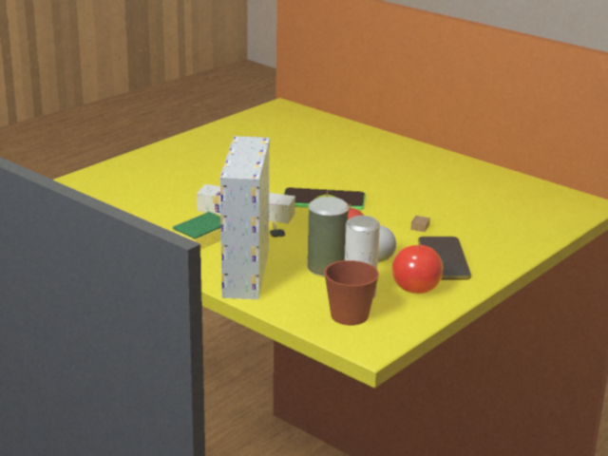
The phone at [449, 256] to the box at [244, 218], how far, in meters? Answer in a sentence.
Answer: A string stretched from the phone at [449, 256] to the box at [244, 218] would measure 0.40 meters.
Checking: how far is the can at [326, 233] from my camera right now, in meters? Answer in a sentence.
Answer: The distance from the camera to the can at [326, 233] is 1.88 meters.
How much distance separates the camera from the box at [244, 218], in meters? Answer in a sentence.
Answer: The camera sees the box at [244, 218] at a depth of 1.79 meters.
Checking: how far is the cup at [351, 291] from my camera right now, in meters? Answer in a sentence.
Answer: Looking through the camera, the cup at [351, 291] is about 1.74 meters away.
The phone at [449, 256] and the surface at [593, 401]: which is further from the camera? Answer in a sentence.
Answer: Given the phone at [449, 256] and the surface at [593, 401], the farther one from the lens is the surface at [593, 401].
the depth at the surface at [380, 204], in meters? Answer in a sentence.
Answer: Looking through the camera, the surface at [380, 204] is about 2.19 meters away.
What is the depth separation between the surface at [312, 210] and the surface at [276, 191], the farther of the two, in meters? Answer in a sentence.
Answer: The extra depth of the surface at [276, 191] over the surface at [312, 210] is 0.36 meters.
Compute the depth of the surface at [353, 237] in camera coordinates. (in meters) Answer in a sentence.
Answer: The z-distance from the camera to the surface at [353, 237] is 1.80 meters.
